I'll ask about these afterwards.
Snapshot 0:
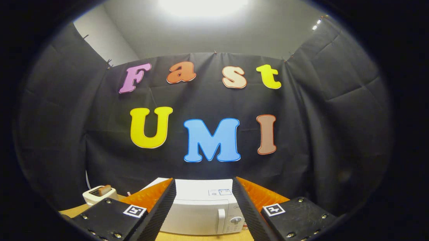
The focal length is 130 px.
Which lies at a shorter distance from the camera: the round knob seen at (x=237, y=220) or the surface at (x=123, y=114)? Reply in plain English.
The nearer to the camera, of the round knob seen at (x=237, y=220) and the surface at (x=123, y=114), is the round knob seen at (x=237, y=220).
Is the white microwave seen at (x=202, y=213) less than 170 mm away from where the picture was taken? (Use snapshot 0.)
No
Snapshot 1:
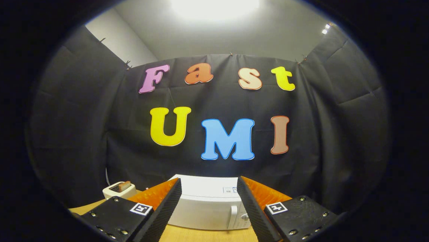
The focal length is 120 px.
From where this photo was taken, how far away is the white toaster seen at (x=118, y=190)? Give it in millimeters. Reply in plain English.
The camera sees the white toaster seen at (x=118, y=190) at a depth of 352 mm.
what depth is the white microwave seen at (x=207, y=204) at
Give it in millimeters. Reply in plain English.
In camera coordinates, the white microwave seen at (x=207, y=204) has a depth of 332 mm.
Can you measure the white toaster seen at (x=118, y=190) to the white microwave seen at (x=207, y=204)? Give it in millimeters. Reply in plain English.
The estimated distance from the white microwave seen at (x=207, y=204) to the white toaster seen at (x=118, y=190) is 449 mm.
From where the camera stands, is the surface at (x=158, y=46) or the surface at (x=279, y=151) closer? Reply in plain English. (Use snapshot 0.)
In the comparison between the surface at (x=158, y=46) and the surface at (x=279, y=151), the closer to the camera is the surface at (x=279, y=151).
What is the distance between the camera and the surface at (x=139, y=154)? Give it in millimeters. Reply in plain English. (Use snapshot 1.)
The camera is separated from the surface at (x=139, y=154) by 724 mm.
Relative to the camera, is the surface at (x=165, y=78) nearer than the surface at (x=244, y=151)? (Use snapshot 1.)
No
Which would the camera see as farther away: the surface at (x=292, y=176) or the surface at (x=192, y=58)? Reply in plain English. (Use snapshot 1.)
Looking at the surface at (x=292, y=176) and the surface at (x=192, y=58), the one further back is the surface at (x=192, y=58).
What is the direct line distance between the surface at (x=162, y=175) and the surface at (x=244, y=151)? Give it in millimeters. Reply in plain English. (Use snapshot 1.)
Straight-line distance, the surface at (x=162, y=175) to the surface at (x=244, y=151): 581 mm.
